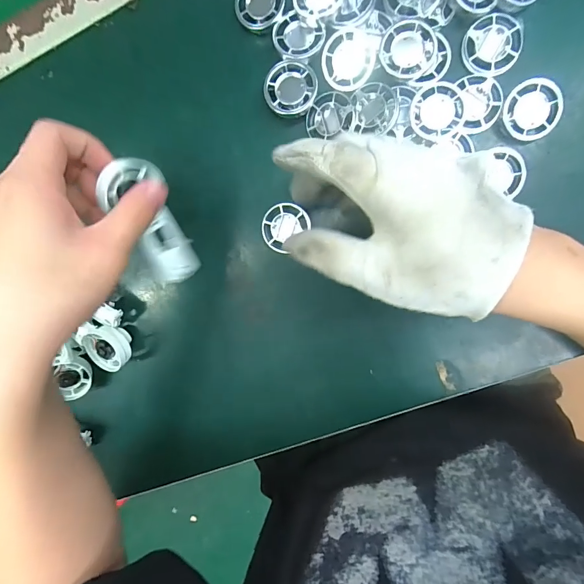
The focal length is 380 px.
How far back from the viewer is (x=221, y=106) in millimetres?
312

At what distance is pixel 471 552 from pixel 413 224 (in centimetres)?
25.7

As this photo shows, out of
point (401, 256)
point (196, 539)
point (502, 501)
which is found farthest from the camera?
point (196, 539)

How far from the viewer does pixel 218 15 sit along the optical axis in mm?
297

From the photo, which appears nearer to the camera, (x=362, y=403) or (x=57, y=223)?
(x=57, y=223)

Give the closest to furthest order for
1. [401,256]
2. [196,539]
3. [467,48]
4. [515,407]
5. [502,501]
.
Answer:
[401,256] < [467,48] < [502,501] < [515,407] < [196,539]

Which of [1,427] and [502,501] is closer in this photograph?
[1,427]

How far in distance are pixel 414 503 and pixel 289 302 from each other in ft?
0.674

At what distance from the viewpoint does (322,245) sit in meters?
0.209

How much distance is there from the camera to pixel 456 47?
275 mm

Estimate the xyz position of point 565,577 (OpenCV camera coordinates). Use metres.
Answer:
(0.166, 0.173, 0.230)

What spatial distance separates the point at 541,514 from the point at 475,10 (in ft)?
1.221

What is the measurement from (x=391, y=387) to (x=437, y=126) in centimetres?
20.6

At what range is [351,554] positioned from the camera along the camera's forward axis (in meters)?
0.296

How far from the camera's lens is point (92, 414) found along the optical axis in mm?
378

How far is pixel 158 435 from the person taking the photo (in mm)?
372

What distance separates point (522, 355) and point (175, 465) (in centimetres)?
32.2

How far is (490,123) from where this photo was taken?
0.906ft

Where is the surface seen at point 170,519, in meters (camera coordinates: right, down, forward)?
(-0.410, 0.765, 1.277)

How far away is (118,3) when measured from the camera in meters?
0.312

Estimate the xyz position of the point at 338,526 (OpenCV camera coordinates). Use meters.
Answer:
(0.040, 0.200, 0.324)

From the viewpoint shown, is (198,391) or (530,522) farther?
(198,391)
